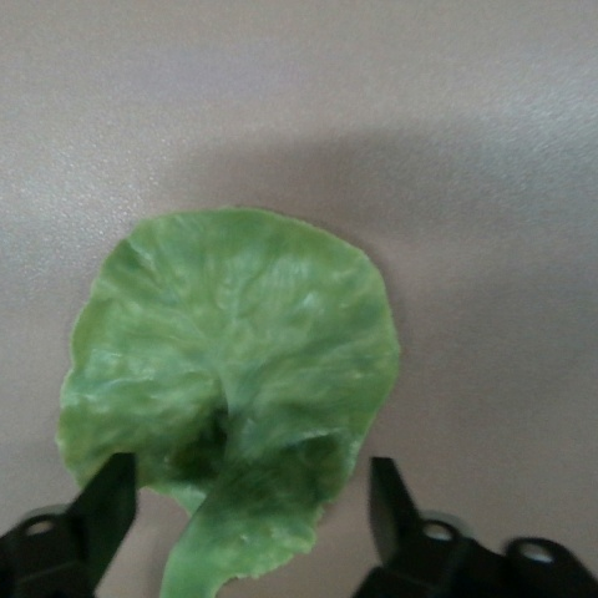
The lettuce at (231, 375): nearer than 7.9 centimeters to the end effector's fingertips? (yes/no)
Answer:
Yes
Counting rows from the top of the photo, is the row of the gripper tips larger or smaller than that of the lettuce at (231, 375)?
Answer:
Larger
